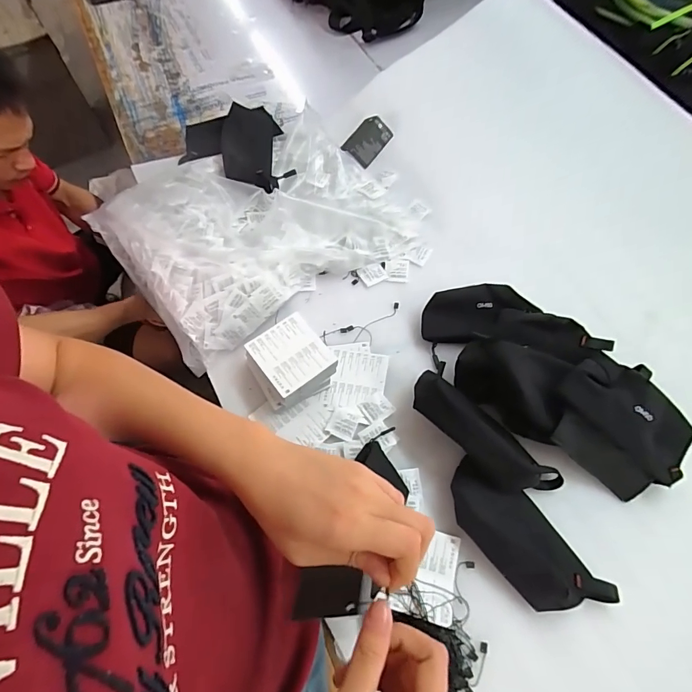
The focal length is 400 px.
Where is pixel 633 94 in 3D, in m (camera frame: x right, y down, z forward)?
(0.698, -0.610, 0.981)

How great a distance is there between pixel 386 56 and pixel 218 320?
85.0 cm

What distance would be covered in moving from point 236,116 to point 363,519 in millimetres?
808

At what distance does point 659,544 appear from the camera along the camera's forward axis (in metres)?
0.522

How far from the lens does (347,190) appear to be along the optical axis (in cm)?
75.0

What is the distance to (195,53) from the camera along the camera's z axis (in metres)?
0.975

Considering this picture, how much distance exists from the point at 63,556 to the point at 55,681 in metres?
0.040

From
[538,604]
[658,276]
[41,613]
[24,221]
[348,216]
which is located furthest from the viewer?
[658,276]

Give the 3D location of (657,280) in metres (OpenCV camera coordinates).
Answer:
(0.916, -0.192, 1.188)

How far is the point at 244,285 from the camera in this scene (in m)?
0.600

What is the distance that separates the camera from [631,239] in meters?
1.167

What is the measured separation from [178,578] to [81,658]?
81 millimetres

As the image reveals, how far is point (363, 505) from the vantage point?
0.247m

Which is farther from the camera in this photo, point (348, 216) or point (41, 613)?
point (348, 216)

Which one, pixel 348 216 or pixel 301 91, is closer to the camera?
pixel 348 216

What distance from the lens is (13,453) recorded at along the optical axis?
0.164 metres

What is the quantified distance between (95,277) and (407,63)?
0.979 meters

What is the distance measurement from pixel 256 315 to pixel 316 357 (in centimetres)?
12.7

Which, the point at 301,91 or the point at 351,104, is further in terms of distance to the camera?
the point at 301,91

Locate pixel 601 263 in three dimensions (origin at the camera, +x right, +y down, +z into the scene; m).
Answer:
(0.755, -0.245, 1.196)

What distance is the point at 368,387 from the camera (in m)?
0.587

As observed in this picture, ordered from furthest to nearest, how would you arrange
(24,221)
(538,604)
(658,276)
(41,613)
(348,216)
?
(658,276) > (24,221) > (348,216) > (538,604) > (41,613)

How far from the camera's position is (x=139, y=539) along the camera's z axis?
20.0 centimetres
